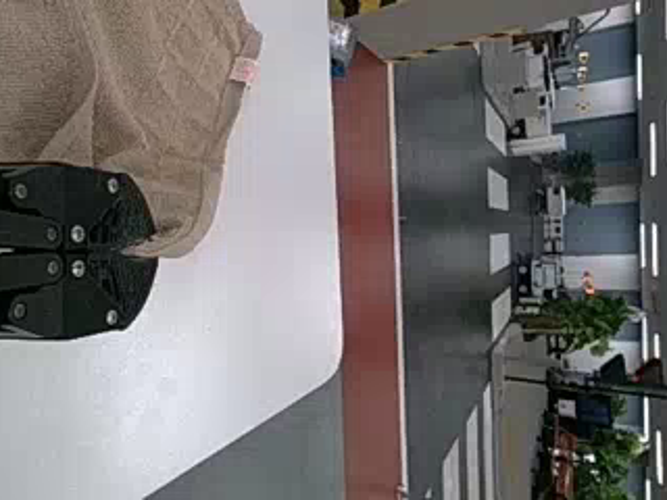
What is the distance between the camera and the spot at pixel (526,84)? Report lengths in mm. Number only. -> 6795
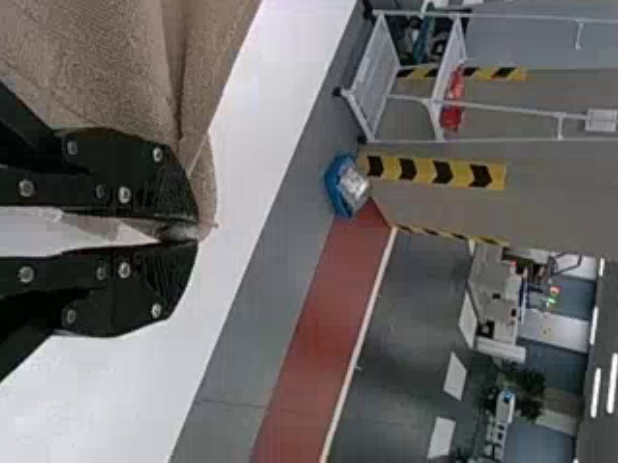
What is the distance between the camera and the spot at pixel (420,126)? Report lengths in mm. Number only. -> 2236
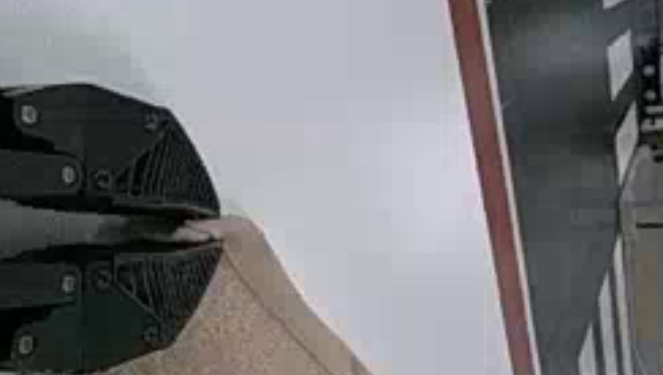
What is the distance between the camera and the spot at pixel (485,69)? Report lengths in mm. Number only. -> 2666
